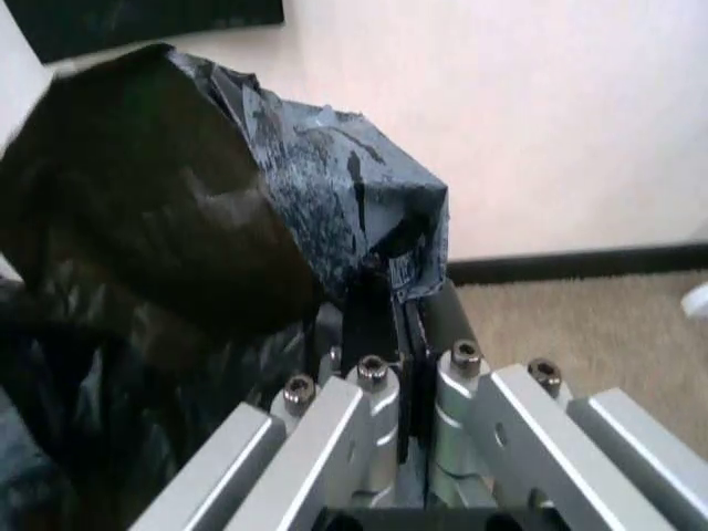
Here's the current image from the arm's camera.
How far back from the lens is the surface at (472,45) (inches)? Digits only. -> 17.2
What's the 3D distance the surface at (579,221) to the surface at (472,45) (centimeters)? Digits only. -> 31.3
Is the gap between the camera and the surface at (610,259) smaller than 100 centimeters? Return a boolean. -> true
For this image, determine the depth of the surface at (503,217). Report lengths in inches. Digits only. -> 23.2
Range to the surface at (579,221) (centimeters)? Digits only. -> 59.0
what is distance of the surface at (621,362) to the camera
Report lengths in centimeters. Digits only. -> 57.4
